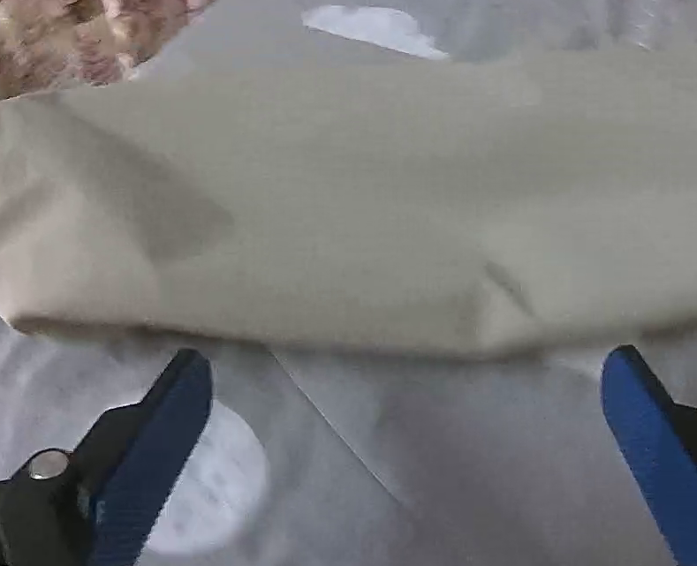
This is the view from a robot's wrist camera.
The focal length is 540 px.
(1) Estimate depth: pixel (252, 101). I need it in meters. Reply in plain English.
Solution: From the viewpoint of this photo, pixel (252, 101) is 0.206 m away.
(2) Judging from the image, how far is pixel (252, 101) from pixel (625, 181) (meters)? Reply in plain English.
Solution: Going straight from pixel (252, 101) to pixel (625, 181) covers 0.149 m.
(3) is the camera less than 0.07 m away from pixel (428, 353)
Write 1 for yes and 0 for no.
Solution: 0
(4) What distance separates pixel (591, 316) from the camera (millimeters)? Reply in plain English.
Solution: From where the picture was taken, pixel (591, 316) is about 164 mm away.
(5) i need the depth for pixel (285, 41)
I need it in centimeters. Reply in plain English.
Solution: The range from the camera to pixel (285, 41) is 26.0 cm.
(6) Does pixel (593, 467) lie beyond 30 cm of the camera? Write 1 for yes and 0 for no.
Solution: 0
